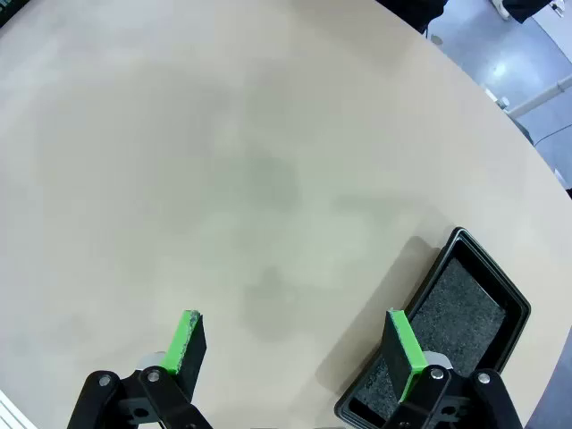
camera depth of the spot at pixel (111, 341) (centimetres) = 22
the shallow black tray at (469, 308) depth (from camera) (centimetres) = 26
depth to the spot at pixel (101, 167) (centimetres) = 24
depth reading for the spot at pixel (136, 155) (centimetres) = 24
nearer to lens (the spot at pixel (234, 290) / the spot at pixel (441, 65)) = spot at pixel (234, 290)
the shallow black tray at (469, 308)–the spot at pixel (101, 167) distance (centimetres) = 35
the spot at pixel (399, 227) depth (from camera) (centimetres) = 27
distance from camera to the spot at pixel (25, 327) (centimetres) = 21
